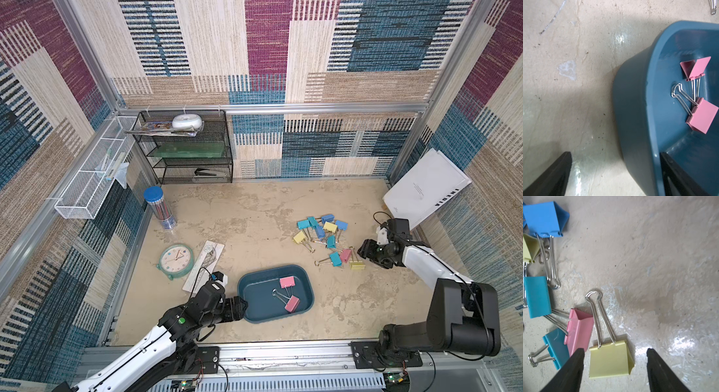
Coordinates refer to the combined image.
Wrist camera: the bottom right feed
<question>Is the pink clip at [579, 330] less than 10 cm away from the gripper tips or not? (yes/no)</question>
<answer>Yes</answer>
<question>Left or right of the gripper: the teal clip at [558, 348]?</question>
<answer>Left</answer>
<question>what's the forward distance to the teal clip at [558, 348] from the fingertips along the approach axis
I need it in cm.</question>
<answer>About 4.0 cm</answer>
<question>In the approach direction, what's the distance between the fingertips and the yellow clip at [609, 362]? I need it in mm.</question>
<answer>About 21 mm</answer>
